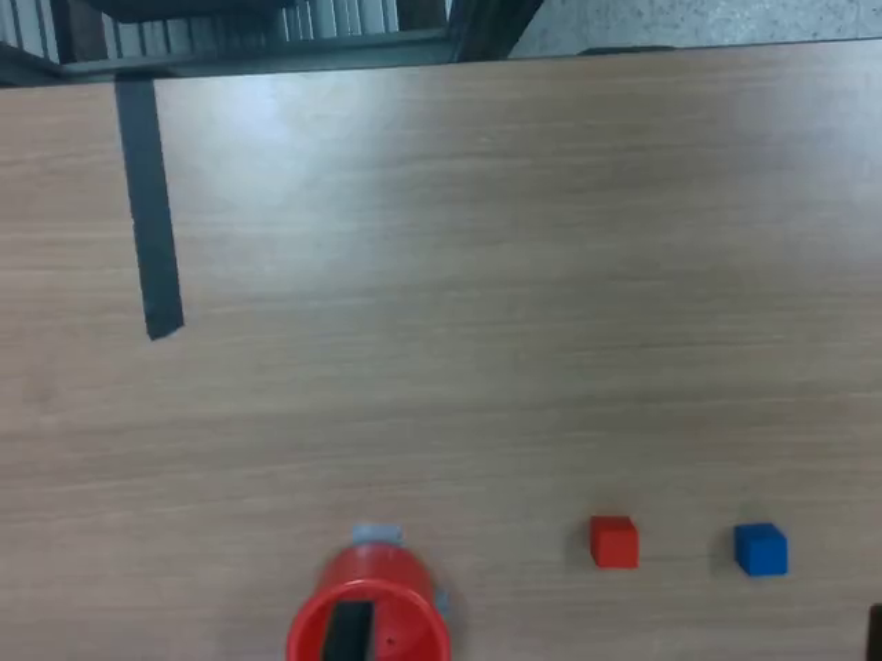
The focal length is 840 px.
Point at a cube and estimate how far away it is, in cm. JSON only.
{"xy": [761, 544], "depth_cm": 53.9}
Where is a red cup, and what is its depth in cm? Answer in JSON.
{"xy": [378, 572], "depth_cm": 50.1}
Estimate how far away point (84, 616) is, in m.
0.560
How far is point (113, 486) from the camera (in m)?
0.547
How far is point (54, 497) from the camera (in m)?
0.547
